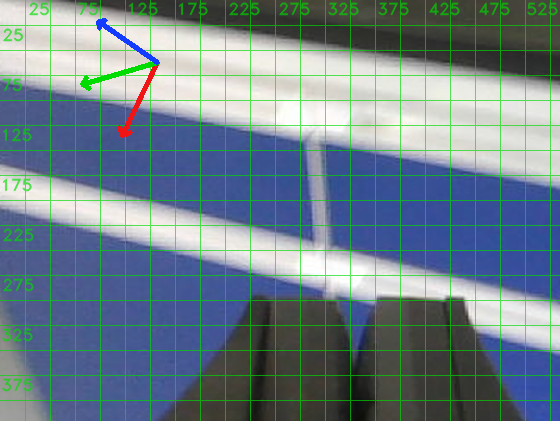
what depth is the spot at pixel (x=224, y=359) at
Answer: 100 mm
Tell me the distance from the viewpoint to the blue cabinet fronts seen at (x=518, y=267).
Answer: 570 mm
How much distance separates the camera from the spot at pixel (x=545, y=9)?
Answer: 456 mm
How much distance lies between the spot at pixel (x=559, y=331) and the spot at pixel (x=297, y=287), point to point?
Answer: 211 mm
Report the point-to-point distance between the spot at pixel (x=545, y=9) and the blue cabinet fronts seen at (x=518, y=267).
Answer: 191 mm
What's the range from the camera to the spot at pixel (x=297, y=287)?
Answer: 689 mm
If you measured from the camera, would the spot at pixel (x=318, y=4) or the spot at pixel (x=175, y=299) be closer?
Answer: The spot at pixel (x=318, y=4)
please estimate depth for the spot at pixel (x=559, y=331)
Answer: 582 mm
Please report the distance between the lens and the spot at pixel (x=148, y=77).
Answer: 606 mm
